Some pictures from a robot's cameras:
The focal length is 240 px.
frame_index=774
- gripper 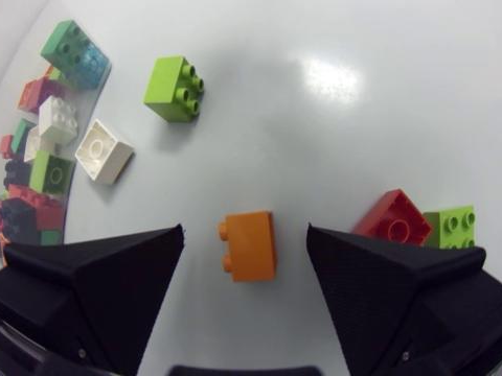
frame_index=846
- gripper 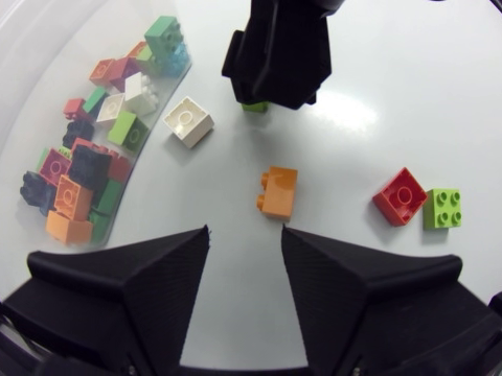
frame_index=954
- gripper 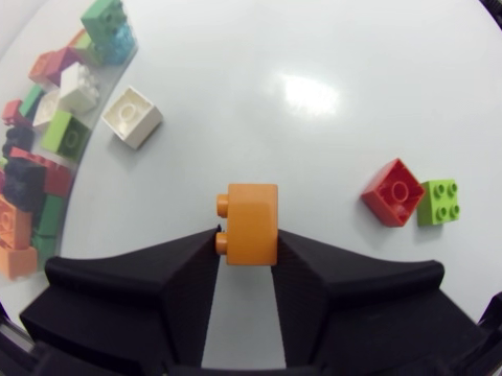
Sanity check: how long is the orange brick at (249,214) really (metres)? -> Approx. 0.033m
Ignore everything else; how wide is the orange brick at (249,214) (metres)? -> Approx. 0.021m
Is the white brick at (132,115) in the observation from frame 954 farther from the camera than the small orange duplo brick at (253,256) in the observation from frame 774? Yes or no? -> Yes
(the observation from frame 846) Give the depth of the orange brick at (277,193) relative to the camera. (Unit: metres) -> Approx. 0.157m
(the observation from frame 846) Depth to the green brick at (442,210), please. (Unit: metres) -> Approx. 0.136m
